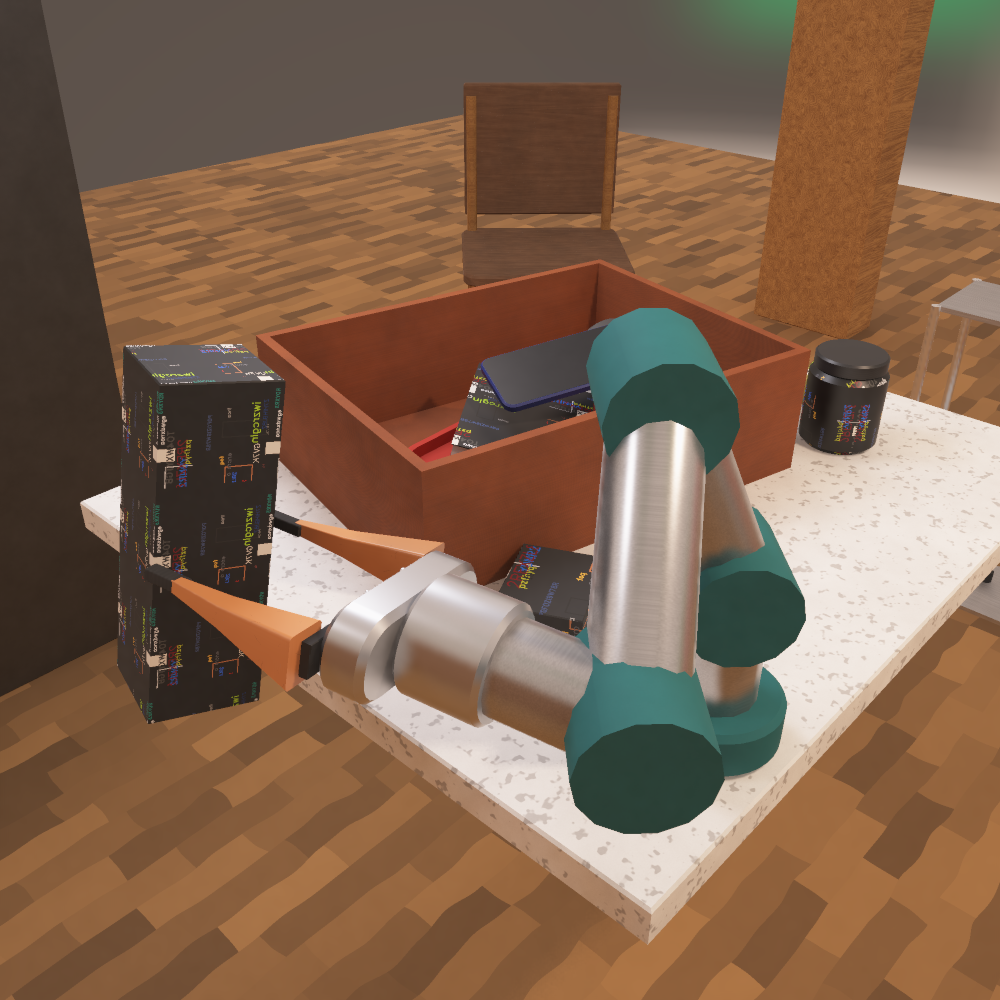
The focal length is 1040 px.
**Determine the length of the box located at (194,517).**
216 millimetres

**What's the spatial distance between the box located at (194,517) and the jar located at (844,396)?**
647 millimetres

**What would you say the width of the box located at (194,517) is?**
89 millimetres

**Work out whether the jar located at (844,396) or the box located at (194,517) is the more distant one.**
the jar

